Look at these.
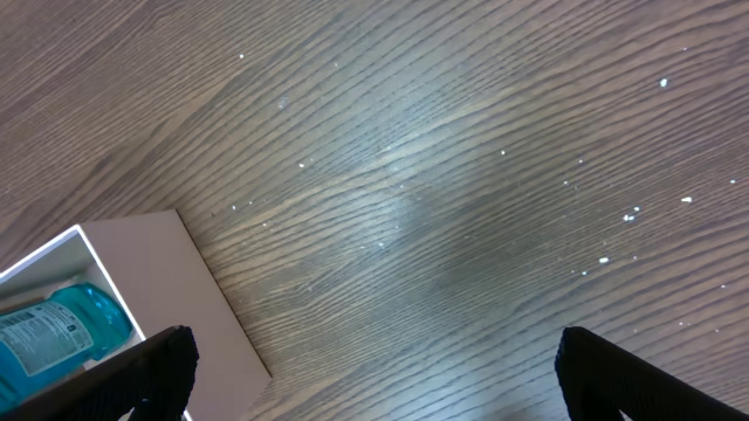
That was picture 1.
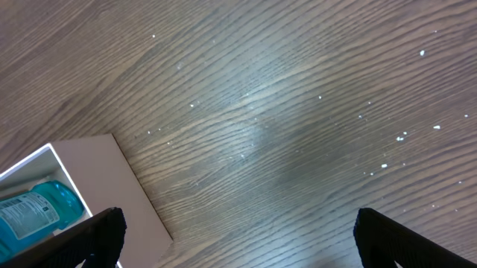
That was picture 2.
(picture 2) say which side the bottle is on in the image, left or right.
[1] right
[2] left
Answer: 2
